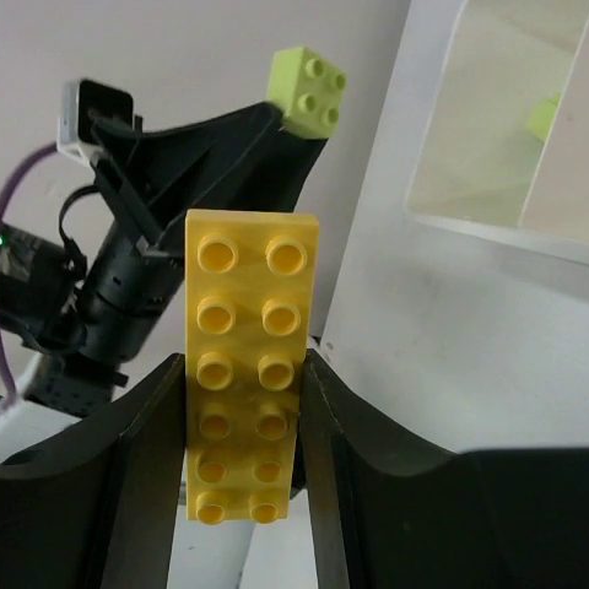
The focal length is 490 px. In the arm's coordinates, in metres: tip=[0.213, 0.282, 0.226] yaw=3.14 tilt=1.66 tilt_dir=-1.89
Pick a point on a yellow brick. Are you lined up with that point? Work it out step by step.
Yellow brick: pixel (242, 301)
Where the gripper would land if lowered straight down: right of the picture
Gap right in the picture ≈ 0.027 m (measured parallel to the ground, though from here the point appears left of the landing spot)
Gap up in the picture ≈ -0.012 m
Picture right, in the arm's axes = (cos(yaw), sin(yaw)) = (cos(3.14), sin(3.14)) = (-1.000, 0.002)
Picture up, in the arm's axes = (-sin(yaw), cos(yaw)) = (-0.002, -1.000)
Move = gap right * picture right + gap up * picture up = 0.027 * (-1.000, 0.002) + (-0.012) * (-0.002, -1.000) = (-0.027, 0.012) m
New position = tip + move = (0.213, 0.282) + (-0.027, 0.012) = (0.186, 0.294) m
Length of the move = sqrt((-0.027)^2 + 0.012^2) = 0.030 m
Lined up (within 0.02 m)? 0.030 >= 0.02, so no
